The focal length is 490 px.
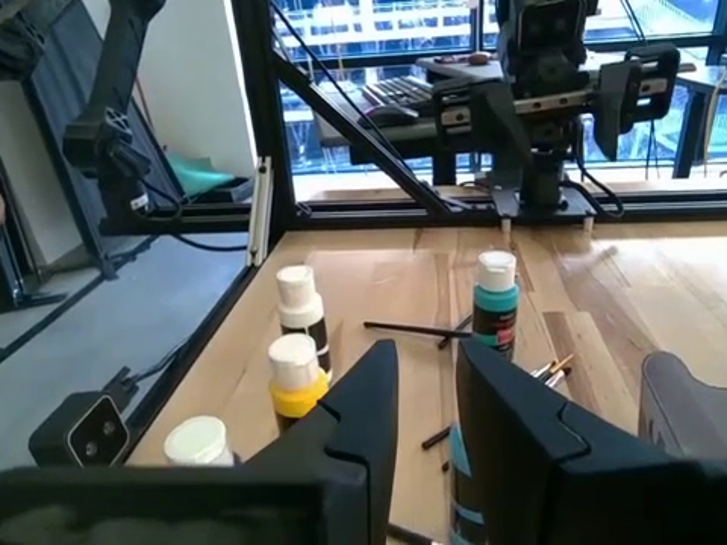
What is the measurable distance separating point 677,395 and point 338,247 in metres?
0.457

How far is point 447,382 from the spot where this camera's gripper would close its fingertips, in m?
0.295

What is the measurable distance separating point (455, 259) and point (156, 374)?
0.347 m

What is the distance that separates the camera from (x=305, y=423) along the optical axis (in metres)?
0.067

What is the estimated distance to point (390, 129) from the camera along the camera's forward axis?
0.986 metres

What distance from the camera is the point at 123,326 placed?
7.102 feet

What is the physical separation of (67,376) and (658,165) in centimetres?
314.5

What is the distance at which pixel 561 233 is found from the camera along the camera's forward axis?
627mm

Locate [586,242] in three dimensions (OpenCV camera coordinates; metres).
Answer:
(0.279, -0.037, 0.597)

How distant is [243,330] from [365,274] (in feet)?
0.516

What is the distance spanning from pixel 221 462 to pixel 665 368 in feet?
0.771

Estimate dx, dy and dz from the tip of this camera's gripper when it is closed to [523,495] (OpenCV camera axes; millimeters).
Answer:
(6, 13, -42)

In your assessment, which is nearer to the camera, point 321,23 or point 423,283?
point 423,283

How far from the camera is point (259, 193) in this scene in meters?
0.654

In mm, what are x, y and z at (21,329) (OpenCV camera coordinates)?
(-1503, 250, 2211)

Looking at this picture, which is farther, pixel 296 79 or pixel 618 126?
pixel 296 79

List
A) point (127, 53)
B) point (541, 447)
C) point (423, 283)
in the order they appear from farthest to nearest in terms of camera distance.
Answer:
1. point (127, 53)
2. point (423, 283)
3. point (541, 447)

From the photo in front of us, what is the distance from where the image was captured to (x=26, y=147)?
8.393ft

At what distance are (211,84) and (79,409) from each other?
3.514 meters

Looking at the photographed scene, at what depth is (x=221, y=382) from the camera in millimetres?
418

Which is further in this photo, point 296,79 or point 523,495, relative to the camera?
point 296,79

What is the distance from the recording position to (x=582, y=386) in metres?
0.370

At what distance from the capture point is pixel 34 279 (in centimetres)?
263.3

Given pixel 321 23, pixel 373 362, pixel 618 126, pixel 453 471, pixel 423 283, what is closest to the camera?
pixel 373 362

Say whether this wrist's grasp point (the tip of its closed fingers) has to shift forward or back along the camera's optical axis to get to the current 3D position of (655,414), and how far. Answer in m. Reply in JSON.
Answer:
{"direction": "forward", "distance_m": 0.131}

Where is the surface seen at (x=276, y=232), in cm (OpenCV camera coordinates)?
(-12.2, -5.7, 69.9)

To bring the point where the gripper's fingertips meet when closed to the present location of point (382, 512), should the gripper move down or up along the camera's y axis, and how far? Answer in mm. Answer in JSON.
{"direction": "down", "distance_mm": 18}
